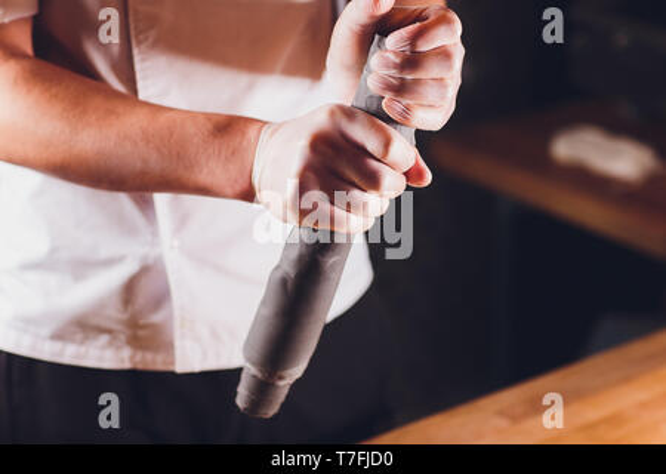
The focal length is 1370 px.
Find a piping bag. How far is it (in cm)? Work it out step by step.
Pixel: (298, 296)
Opposite edges: (250, 415), (384, 39)
Span in pixels = √((384 - 250)² + (415 - 39)²) = 399 px
Physical span ≈ 33.0 cm
Distance from the camera = focal length · physical span / span in pixels = 1370 · 33.0 / 399 = 113.3 cm
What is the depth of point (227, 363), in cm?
141.6
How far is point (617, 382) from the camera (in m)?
1.47
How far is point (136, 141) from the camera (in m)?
1.15
